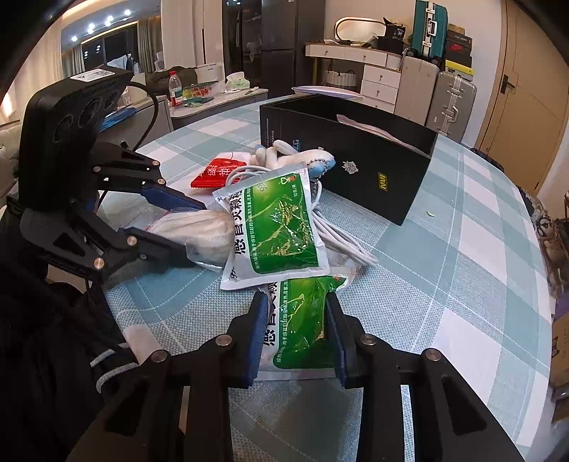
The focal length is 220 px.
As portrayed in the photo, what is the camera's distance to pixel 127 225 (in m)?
0.179

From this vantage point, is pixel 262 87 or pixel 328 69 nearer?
pixel 328 69

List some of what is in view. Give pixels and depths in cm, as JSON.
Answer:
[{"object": "green medicine pouch", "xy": [302, 320], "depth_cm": 11.1}, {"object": "black box", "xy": [356, 149], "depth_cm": 17.0}]

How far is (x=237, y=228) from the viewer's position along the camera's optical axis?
0.444 ft

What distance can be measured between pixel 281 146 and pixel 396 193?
114 millimetres

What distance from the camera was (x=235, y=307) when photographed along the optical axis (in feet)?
0.439

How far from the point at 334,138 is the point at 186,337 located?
193mm

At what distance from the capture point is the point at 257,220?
0.134 metres

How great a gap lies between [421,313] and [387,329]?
32 mm

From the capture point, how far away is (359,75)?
5.249ft

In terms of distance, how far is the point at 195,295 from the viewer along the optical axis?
137 mm

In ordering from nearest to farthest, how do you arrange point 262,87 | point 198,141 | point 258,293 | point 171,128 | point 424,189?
point 258,293 < point 424,189 < point 198,141 < point 171,128 < point 262,87

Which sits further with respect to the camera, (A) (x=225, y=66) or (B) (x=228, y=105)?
(A) (x=225, y=66)

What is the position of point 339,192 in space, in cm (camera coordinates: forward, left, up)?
(21.1, -4.4, 5.4)

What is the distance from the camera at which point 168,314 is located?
0.125 m

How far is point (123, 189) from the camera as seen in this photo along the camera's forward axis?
0.462 ft

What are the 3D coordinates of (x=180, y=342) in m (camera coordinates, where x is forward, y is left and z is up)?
(0.114, 0.072, -0.061)

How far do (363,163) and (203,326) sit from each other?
17.7 cm
